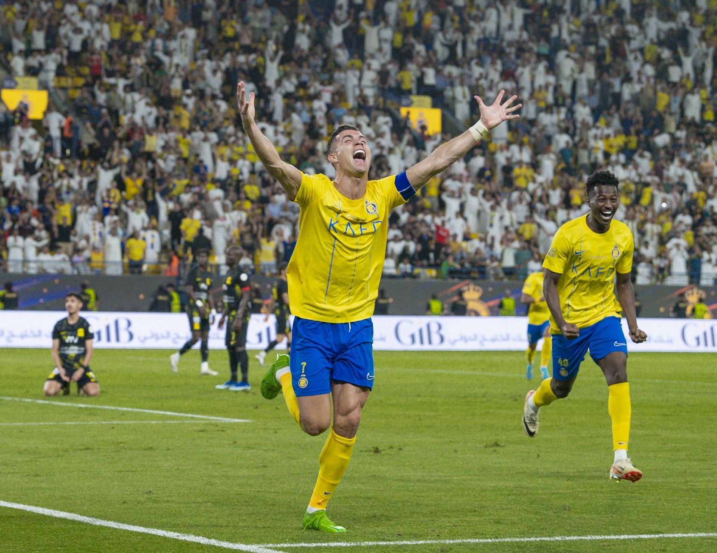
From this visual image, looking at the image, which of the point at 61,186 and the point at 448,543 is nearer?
the point at 448,543

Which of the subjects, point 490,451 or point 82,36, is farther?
point 82,36

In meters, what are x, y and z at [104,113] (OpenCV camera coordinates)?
(-6.84, -4.40, 32.31)

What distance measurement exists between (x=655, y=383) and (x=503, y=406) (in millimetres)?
5339

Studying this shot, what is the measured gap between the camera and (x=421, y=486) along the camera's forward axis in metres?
9.39

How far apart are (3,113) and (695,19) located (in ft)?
84.8

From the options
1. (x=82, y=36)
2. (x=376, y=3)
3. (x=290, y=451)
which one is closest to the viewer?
(x=290, y=451)

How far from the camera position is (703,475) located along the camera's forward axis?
10.0 m

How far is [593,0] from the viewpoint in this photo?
4428cm

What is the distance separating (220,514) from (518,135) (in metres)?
32.2

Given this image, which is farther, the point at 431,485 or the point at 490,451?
the point at 490,451

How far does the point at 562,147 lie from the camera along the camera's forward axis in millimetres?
38625

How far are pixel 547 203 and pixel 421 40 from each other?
8297mm

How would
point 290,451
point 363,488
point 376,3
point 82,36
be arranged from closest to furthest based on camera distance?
point 363,488 → point 290,451 → point 82,36 → point 376,3

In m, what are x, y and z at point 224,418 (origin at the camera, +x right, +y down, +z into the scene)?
(-1.63, 1.73, 14.66)

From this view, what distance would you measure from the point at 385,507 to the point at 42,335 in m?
20.2

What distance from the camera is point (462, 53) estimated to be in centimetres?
4122

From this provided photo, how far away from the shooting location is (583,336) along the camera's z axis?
10328 millimetres

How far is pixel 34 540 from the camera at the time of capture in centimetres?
699

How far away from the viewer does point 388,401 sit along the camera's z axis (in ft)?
56.2

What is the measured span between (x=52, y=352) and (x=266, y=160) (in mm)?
10899

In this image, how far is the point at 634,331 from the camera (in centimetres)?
983

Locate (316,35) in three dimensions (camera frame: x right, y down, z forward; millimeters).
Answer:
(-1344, -7778, 38719)
